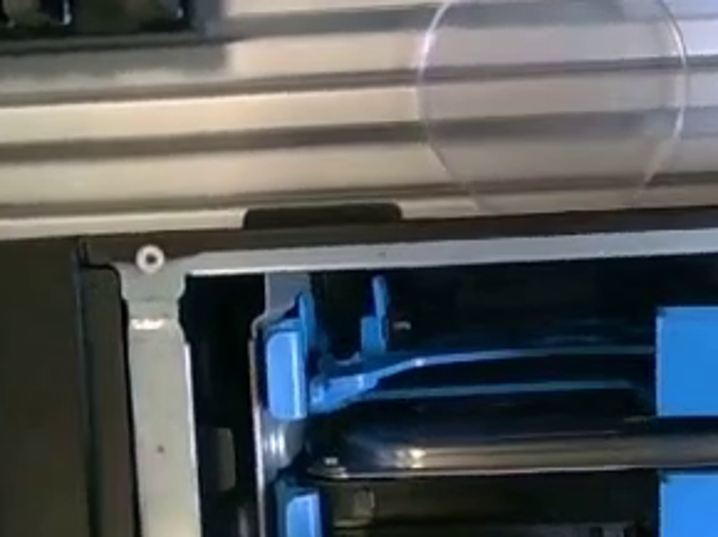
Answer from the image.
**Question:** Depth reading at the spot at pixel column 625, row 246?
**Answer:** about 16.5 cm

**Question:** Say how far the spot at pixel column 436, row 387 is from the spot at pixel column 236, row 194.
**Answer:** about 15.8 cm

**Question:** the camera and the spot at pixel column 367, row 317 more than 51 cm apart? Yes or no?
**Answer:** no

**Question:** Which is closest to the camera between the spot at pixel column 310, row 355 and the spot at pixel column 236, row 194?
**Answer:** the spot at pixel column 310, row 355

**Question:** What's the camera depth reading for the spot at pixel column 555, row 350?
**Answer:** about 20.6 cm

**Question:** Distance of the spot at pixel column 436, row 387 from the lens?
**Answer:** about 21.3 cm

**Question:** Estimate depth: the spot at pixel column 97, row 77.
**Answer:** about 35.5 cm

